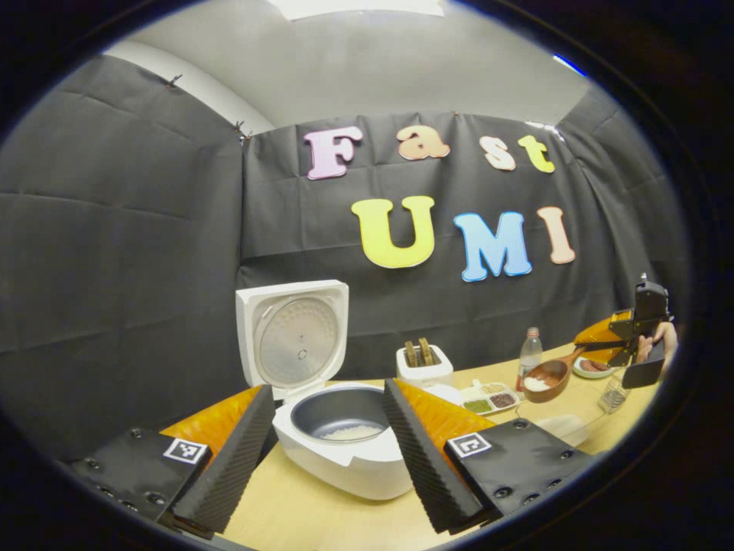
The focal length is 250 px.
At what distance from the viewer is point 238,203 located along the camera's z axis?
3.434ft

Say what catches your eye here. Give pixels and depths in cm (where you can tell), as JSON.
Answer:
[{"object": "white chopstick holder", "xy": [423, 373], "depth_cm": 54.4}, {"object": "wooden spoon", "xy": [550, 375]}, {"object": "grey pot", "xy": [339, 417], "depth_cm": 47.9}, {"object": "wooden table", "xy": [304, 513]}, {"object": "white rice cooker", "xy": [343, 459], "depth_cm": 25.6}]

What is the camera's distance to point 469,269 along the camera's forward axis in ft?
3.27

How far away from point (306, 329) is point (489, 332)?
87.4 cm

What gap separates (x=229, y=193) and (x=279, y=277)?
0.54 meters

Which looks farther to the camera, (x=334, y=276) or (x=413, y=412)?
(x=334, y=276)

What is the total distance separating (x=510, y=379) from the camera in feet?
2.10

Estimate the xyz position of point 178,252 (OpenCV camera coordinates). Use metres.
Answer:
(-0.657, -0.100, 0.671)

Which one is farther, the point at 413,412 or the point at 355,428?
the point at 355,428

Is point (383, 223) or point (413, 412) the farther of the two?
point (383, 223)

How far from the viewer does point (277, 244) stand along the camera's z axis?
1024 mm

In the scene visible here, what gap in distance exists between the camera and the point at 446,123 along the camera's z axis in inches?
40.95

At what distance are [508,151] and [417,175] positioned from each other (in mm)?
594

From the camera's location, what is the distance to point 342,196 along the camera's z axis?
1045 millimetres

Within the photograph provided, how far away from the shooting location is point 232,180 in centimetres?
100.3

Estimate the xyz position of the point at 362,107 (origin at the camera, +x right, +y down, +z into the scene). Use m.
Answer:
(0.064, -2.288, 2.297)

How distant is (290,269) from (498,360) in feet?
3.53

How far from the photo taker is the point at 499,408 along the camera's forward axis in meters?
0.49
